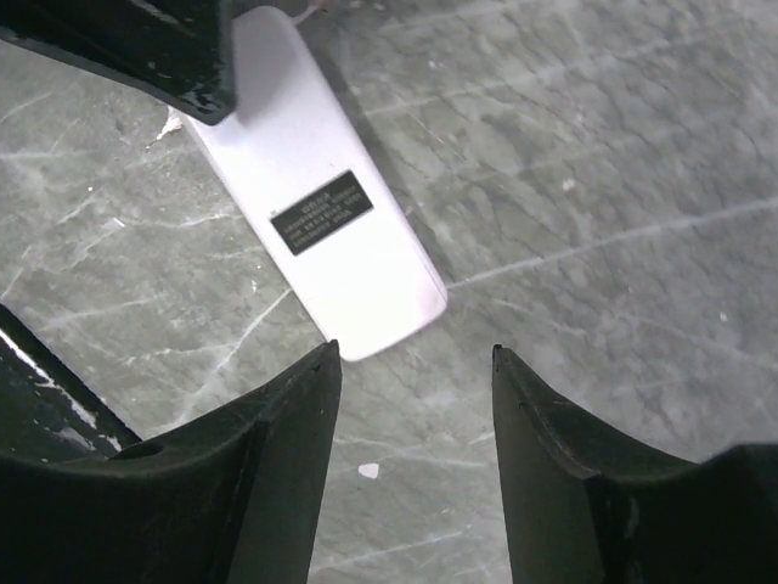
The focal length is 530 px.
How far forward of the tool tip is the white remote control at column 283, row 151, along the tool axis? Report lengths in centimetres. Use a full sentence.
Along the tool axis, the white remote control sits beyond the tool tip by 8.4 cm.
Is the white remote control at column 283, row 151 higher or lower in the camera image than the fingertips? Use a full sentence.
The white remote control at column 283, row 151 is higher in the camera image.
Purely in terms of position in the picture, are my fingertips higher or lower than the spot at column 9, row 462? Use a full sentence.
In the picture, the fingertips appear higher than the spot at column 9, row 462.
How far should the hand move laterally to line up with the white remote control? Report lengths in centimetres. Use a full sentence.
Seen from the wrist camera, the white remote control is offset from the fingertips by 5.1 cm left.
